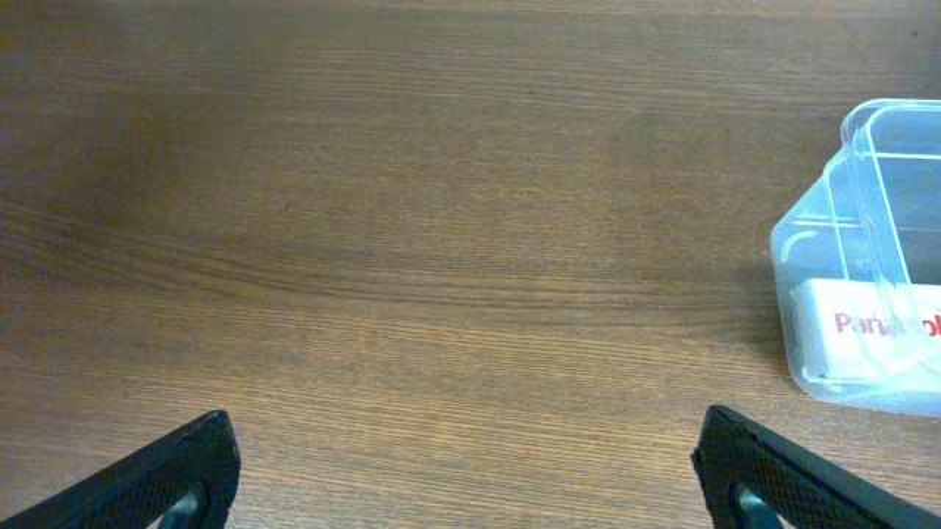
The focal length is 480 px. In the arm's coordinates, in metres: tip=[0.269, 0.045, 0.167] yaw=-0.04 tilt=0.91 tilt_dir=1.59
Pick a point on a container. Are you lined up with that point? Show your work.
Container: pixel (857, 322)
Going straight down, the gripper lands at: (492, 473)
Gap right in the image ≈ 0.194 m
Gap up in the image ≈ 0.072 m
Image right, in the arm's axes = (cos(yaw), sin(yaw)) = (cos(-0.04), sin(-0.04)) = (0.999, -0.040)
Image up, in the arm's axes = (-sin(yaw), cos(yaw)) = (0.040, 0.999)
Move = gap right · image right + gap up · image up = 0.194 · (0.999, -0.040) + 0.072 · (0.040, 0.999) = (0.197, 0.064) m
Target = tip + move = (0.269, 0.045) + (0.197, 0.064) = (0.466, 0.109) m
Distance to move = √(0.197² + 0.064²) = 0.207 m
Lined up (within 0.02 m)? 0.207 ≥ 0.02, so no
